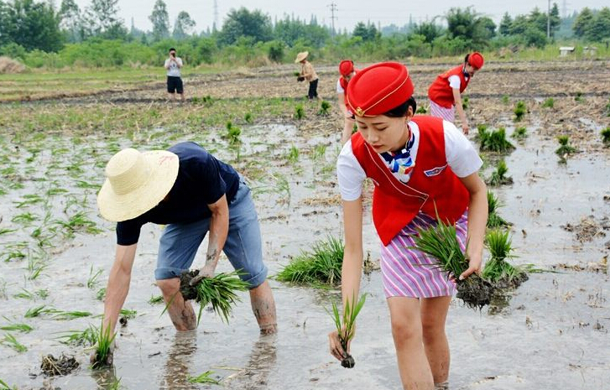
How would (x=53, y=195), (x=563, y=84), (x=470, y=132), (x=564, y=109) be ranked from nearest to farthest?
(x=53, y=195) → (x=470, y=132) → (x=564, y=109) → (x=563, y=84)

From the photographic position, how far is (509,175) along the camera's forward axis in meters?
8.92

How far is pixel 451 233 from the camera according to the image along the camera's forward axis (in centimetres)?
306

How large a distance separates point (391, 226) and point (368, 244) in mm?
3273

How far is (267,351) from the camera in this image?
437 cm

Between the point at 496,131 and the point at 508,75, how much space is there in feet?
49.6

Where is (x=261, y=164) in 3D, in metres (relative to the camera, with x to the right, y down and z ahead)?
(-0.57, -0.39, 10.04)

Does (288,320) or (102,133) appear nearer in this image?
(288,320)

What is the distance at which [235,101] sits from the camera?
1926 cm

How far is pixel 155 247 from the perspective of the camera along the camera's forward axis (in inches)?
259

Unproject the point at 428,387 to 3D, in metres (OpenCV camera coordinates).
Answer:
(0.47, 0.73, 2.94)

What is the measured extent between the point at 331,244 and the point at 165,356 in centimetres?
163

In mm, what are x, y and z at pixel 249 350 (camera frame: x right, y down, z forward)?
(-315, 883, 4406)

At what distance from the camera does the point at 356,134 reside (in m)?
3.09

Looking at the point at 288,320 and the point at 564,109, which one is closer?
the point at 288,320

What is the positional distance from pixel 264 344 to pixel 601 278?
2363 millimetres

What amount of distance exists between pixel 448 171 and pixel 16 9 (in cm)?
5963

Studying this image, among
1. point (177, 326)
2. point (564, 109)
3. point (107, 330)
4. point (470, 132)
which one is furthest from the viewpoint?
point (564, 109)

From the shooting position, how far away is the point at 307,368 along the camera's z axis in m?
4.12

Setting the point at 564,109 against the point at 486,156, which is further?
the point at 564,109

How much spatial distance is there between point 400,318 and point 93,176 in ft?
24.4

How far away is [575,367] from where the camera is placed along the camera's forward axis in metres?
3.90

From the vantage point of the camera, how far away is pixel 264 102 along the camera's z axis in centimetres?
1874
